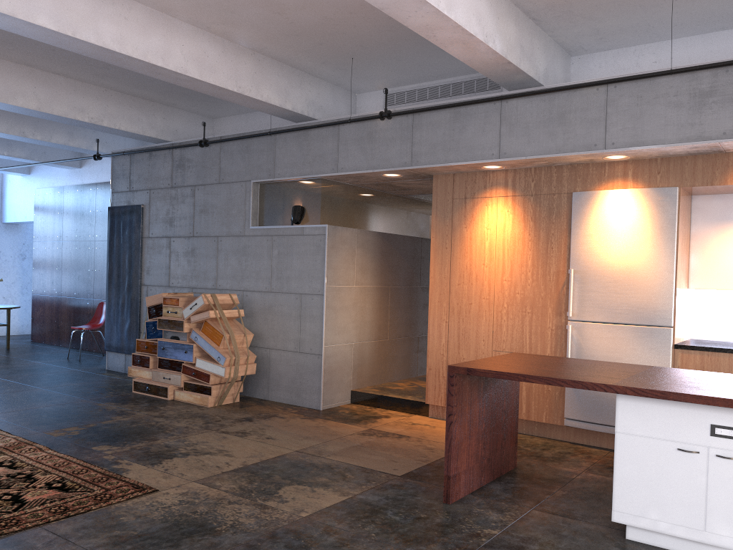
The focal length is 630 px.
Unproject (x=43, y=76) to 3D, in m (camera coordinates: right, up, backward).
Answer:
(-4.32, 2.61, -7.82)

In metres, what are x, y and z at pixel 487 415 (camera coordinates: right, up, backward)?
(0.72, -0.97, -4.83)

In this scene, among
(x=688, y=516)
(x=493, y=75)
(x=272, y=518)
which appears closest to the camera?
(x=688, y=516)

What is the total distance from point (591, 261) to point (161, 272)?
236 inches

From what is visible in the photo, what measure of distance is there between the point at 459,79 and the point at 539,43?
1.61 meters

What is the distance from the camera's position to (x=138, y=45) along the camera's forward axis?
5749 millimetres

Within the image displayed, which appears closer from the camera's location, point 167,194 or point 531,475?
point 531,475

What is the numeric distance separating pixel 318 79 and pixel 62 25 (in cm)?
316

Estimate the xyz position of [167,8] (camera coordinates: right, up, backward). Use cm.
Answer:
(-208, 258, -585)

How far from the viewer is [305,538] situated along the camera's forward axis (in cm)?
375

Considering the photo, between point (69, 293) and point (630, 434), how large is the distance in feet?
37.8

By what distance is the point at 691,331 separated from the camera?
6.28m

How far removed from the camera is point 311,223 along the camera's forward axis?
758 centimetres

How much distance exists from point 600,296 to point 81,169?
10.3 metres

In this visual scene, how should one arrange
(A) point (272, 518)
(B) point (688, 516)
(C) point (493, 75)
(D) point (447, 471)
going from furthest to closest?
(C) point (493, 75) → (D) point (447, 471) → (A) point (272, 518) → (B) point (688, 516)

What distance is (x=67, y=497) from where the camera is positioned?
13.9 feet

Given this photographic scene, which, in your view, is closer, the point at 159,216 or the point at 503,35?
the point at 503,35

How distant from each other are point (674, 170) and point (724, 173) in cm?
41

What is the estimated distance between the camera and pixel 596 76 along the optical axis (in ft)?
21.7

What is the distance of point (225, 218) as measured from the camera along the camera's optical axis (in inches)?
326

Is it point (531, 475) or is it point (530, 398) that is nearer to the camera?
point (531, 475)

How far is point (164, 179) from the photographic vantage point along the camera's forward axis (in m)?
9.01

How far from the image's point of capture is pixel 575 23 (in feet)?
19.3
